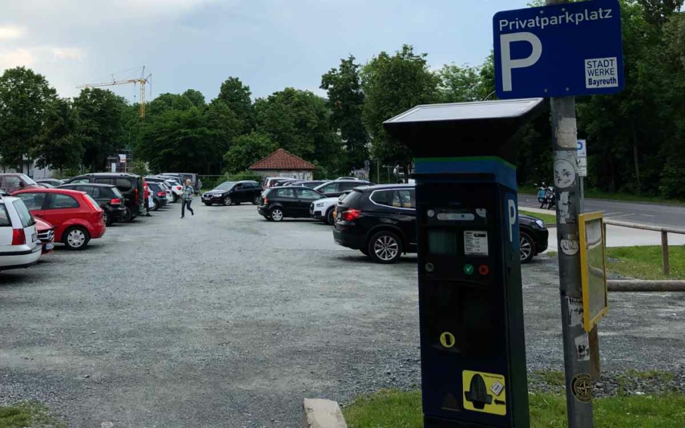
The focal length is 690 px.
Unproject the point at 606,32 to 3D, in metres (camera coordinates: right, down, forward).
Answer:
(1.37, -0.94, 3.58)

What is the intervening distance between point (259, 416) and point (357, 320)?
3.72m

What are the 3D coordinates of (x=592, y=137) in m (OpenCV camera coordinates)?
(20.07, -6.16, 55.25)

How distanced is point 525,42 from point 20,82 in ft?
270

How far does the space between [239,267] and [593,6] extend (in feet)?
36.6

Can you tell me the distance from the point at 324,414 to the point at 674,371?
3697 millimetres

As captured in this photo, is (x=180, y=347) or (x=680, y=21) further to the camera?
(x=680, y=21)

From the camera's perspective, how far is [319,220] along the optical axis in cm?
2952

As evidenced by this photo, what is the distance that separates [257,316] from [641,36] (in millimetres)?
52024

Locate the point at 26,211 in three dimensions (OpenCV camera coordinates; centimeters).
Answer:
(-591, -4, 1288)

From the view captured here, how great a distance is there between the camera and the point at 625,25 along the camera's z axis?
5109 centimetres

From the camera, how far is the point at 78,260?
1534cm

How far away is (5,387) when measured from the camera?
19.6ft

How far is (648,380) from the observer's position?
240 inches

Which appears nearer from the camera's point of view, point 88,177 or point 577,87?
point 577,87

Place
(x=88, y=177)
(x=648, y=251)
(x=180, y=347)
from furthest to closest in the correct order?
1. (x=88, y=177)
2. (x=648, y=251)
3. (x=180, y=347)

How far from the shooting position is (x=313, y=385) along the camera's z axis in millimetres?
6102

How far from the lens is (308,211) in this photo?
29109 millimetres

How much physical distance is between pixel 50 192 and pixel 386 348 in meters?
13.5

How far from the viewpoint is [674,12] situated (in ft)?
163

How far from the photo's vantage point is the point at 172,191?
1783 inches

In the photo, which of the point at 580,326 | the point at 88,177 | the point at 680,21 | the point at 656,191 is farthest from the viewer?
the point at 656,191

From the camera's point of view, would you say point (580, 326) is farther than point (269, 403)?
No
